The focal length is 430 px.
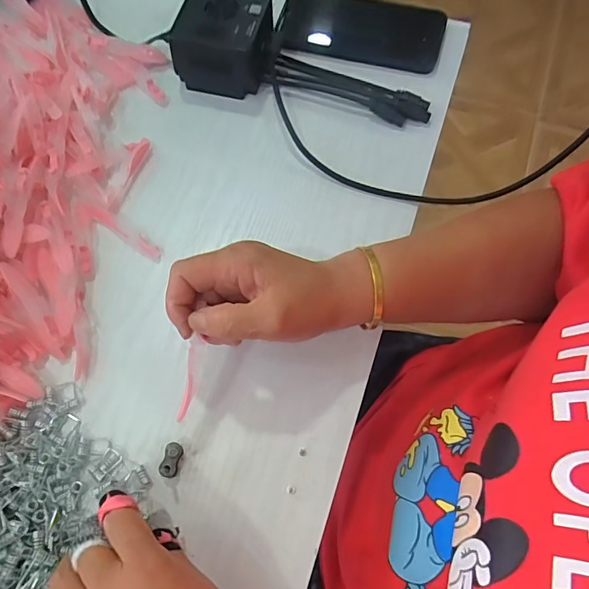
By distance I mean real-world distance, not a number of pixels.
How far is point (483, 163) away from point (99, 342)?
1540 millimetres

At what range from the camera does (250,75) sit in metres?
0.419

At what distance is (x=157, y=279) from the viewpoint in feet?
1.137

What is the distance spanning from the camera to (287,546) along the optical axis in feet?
0.863

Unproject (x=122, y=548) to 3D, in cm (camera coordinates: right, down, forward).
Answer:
(-9.2, 13.6, 20.5)

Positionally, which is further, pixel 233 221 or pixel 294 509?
pixel 233 221

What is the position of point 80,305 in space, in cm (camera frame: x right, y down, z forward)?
(-17.0, 1.0, 32.6)

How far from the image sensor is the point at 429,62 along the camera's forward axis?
465 millimetres

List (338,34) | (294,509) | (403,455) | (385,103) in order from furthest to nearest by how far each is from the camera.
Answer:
(338,34), (385,103), (403,455), (294,509)

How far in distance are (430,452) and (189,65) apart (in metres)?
0.386

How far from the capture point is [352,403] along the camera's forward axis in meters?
0.309

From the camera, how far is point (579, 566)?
0.602 feet

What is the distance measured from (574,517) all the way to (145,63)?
0.491m

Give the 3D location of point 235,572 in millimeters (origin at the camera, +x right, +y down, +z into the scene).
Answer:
(-39, 182, 255)

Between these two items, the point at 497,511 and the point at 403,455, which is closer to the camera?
the point at 497,511

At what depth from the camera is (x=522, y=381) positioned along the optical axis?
0.251m

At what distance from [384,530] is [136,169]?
36.0cm

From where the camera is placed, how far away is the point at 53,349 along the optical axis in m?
0.307

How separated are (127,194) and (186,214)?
5.4 centimetres

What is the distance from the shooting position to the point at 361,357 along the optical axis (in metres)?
0.325

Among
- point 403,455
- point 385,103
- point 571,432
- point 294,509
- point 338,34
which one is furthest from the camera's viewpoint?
point 338,34

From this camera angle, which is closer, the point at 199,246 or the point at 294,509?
the point at 294,509

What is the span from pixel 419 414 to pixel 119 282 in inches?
10.67
